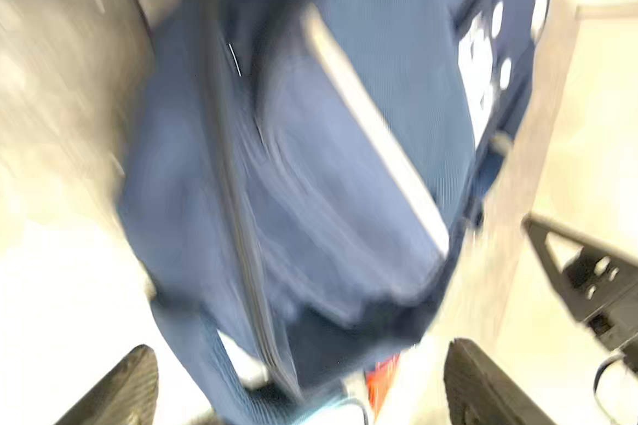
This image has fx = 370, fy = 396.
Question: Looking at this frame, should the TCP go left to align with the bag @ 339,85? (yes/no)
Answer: No

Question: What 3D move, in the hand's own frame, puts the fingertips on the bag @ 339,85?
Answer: 1.9 centimetres right / 4.0 centimetres up / 10.7 centimetres forward

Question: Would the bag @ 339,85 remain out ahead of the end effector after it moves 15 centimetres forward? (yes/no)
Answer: No

